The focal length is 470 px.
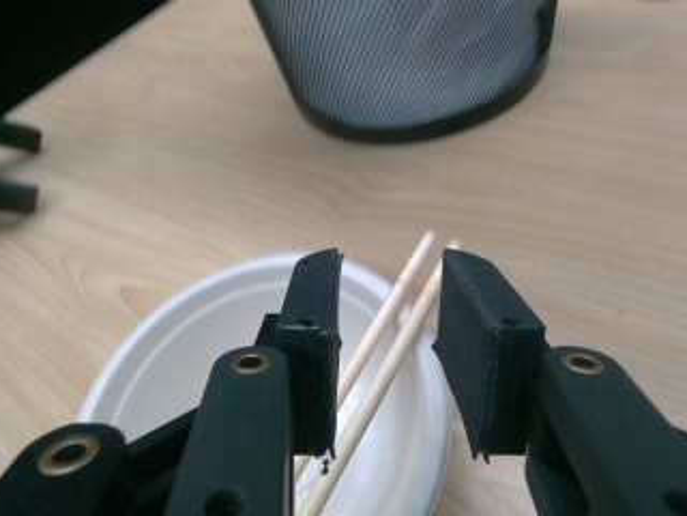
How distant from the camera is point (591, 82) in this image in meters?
0.286

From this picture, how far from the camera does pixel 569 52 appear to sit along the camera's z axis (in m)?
0.311

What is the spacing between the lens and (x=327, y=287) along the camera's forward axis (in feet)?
0.294

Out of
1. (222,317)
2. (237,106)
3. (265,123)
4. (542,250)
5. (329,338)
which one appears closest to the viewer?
(329,338)

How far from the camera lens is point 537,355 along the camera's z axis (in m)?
0.073

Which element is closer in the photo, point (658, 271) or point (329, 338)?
point (329, 338)

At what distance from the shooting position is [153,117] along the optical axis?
1.328ft

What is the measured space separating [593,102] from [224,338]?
24.9 cm

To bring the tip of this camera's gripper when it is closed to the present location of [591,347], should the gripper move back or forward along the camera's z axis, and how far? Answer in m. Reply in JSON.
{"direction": "forward", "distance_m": 0.072}

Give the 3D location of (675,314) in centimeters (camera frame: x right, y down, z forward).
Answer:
(13.3, 2.3, 18.3)

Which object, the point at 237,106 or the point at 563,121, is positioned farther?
the point at 237,106

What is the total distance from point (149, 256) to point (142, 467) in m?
0.243

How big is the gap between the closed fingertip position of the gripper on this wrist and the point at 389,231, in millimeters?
141

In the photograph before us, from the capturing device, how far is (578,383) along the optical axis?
0.210 feet

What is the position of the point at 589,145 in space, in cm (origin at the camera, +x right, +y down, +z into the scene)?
(13.5, -6.2, 25.4)

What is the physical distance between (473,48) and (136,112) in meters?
0.304

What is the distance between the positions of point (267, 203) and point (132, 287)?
9.4 centimetres

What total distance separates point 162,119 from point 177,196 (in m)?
0.115

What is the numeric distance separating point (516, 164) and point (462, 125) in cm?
4.5

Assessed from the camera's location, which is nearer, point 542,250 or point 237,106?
point 542,250

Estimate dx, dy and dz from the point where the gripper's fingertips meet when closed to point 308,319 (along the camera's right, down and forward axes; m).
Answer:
(-0.016, 0.002, -0.035)

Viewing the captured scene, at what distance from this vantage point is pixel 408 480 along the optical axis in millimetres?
140

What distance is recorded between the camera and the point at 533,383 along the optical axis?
0.072 m

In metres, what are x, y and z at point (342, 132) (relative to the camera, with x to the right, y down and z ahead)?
(-0.001, -0.083, 0.307)

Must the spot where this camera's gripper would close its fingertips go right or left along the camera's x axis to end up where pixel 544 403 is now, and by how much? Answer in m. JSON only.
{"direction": "right", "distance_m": 0.019}

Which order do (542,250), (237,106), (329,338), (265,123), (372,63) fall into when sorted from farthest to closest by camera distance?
(237,106) > (265,123) > (372,63) > (542,250) > (329,338)

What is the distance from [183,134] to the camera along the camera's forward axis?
1.220ft
